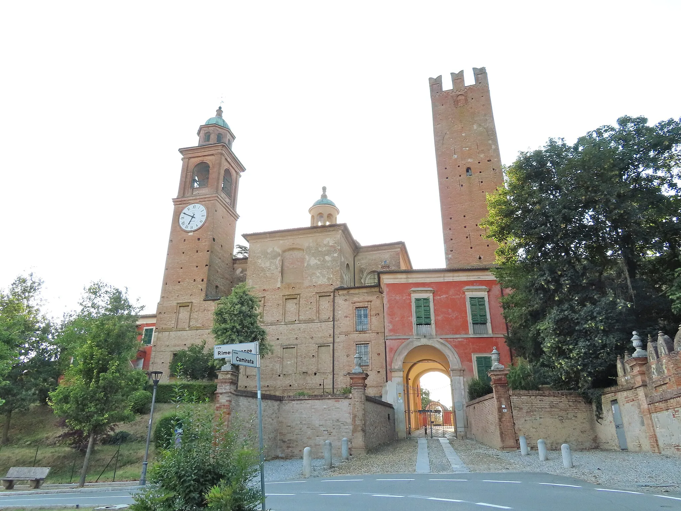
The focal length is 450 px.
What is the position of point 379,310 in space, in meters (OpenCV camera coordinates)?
(2.51, 3.48, 28.94)

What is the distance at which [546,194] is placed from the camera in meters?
19.8

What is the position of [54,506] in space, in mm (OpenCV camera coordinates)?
(-6024, 5295, 9586)

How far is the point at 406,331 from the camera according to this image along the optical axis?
2641 centimetres

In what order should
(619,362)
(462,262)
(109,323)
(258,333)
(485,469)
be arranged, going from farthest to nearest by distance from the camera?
(462,262), (258,333), (109,323), (619,362), (485,469)

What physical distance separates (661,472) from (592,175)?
39.5ft

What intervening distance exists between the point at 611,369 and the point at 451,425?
1178 inches

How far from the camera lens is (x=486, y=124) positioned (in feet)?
115

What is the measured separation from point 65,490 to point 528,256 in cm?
1938

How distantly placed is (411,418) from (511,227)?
49.2ft

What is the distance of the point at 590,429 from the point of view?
1611 centimetres

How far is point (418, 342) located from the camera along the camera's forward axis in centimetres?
2612

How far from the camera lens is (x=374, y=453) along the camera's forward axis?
17344 millimetres

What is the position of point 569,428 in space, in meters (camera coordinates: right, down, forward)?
(8.07, 6.11, 16.03)

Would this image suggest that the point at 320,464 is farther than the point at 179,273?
No

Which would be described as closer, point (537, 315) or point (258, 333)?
point (537, 315)

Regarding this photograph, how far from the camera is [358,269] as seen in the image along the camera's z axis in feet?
119

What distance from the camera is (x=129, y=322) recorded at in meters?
23.3

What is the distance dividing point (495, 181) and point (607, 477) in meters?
26.0

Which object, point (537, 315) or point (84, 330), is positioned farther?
point (84, 330)

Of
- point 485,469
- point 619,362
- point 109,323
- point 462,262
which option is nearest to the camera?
point 485,469

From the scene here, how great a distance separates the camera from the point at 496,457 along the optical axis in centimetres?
1463

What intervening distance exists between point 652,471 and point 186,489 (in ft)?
32.6
